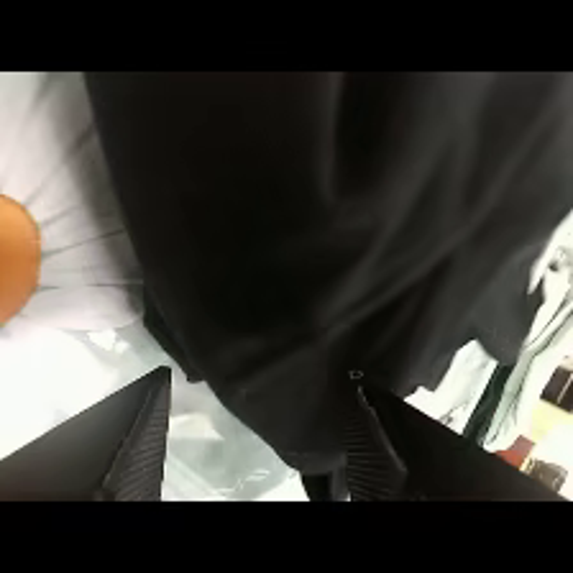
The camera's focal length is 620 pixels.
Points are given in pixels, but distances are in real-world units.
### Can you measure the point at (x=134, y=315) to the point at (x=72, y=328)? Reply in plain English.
My estimate is 0.9in.

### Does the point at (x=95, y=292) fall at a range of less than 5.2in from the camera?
nope

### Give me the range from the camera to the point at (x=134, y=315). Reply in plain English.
Somewhere near 7.6in.

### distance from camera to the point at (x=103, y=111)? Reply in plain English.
The depth is 6.0in.

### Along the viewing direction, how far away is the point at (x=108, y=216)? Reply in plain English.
It's 6.6in away.

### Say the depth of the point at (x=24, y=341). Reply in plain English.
6.3in from the camera.

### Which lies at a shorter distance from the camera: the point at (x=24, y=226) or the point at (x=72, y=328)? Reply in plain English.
The closer one is the point at (x=24, y=226).

